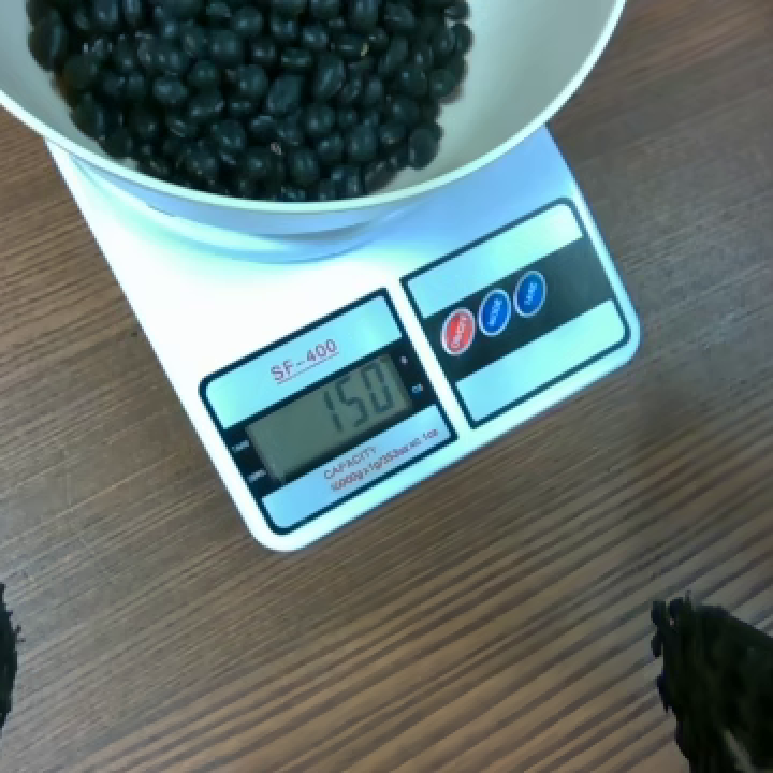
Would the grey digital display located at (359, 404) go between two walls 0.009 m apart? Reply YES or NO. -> NO.
